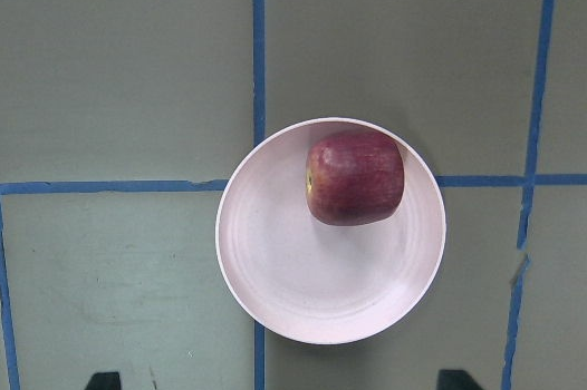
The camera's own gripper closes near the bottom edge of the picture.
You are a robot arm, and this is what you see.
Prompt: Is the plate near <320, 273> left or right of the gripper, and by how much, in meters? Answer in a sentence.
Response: The lateral move that lines the hand up with the plate near <320, 273> is 0.054 meters right.

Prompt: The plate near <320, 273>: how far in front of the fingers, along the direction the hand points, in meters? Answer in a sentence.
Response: In the pointing direction, the distance still to close between the jaws and the plate near <320, 273> is 0.313 meters.

